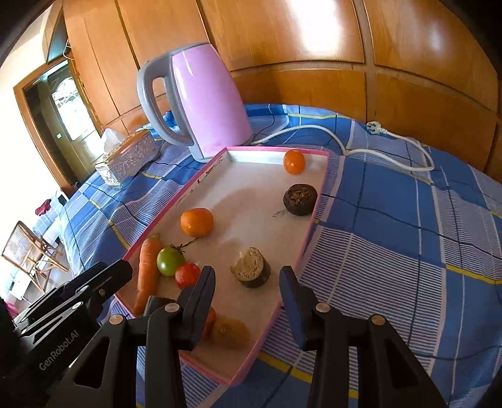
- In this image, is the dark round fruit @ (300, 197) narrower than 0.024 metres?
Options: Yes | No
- No
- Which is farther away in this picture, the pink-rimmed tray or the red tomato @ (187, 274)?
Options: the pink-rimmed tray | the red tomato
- the pink-rimmed tray
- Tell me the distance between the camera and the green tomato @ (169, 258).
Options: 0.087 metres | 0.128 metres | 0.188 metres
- 0.188 metres
